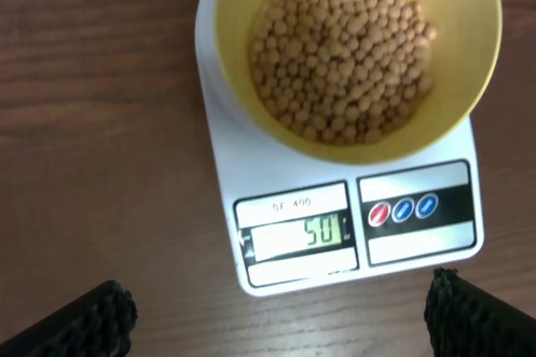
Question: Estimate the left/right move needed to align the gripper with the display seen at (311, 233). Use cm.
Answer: 2.0 right

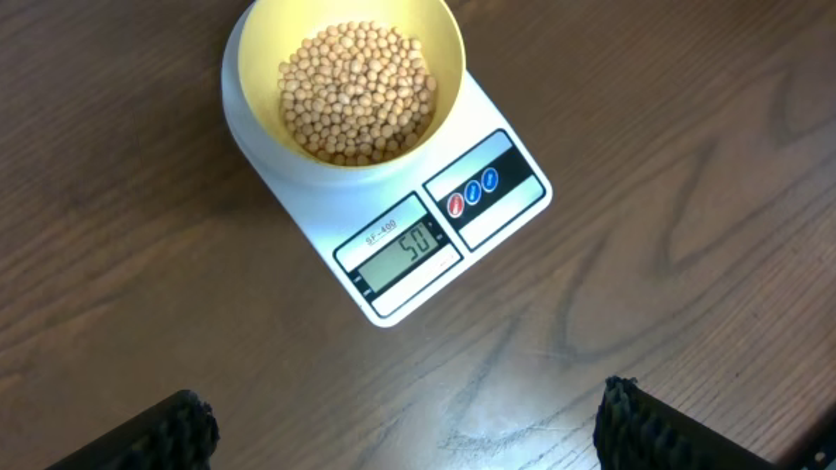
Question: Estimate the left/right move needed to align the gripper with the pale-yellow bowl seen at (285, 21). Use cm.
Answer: 6.9 left

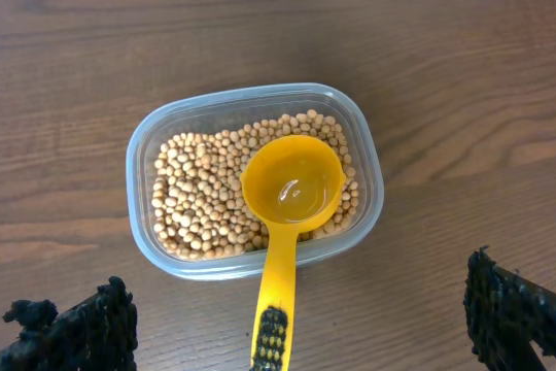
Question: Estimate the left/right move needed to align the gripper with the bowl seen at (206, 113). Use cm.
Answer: 5.7 left

